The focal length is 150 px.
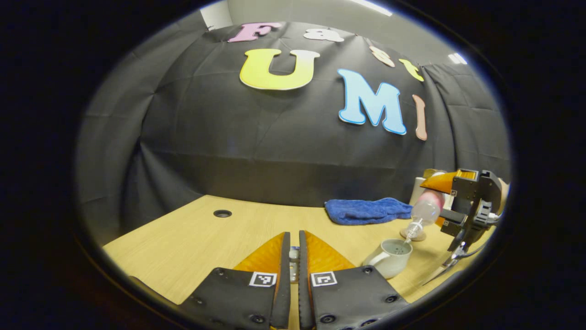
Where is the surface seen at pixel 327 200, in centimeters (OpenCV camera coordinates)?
(14.3, 14.8, 57.7)

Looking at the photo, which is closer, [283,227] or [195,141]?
[283,227]

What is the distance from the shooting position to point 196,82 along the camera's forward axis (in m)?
0.453

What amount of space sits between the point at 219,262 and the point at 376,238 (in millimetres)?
382

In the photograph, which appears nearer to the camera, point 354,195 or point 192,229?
point 192,229

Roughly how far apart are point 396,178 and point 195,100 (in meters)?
1.008

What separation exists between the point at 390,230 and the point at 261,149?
1.800ft

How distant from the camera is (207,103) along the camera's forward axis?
0.475 meters

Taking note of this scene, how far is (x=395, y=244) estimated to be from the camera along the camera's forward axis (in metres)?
0.193

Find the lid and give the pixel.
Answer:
(294,252)

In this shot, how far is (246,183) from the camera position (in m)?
0.543

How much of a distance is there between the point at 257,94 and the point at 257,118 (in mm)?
120

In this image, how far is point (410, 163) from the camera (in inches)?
22.77

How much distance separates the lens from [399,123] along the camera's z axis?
54.6 cm

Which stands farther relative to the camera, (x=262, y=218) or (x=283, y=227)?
(x=262, y=218)

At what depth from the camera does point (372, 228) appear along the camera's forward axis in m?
0.375

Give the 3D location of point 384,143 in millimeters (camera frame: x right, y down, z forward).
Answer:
(413, -128, 555)

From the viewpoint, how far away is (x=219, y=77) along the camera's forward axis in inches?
18.32
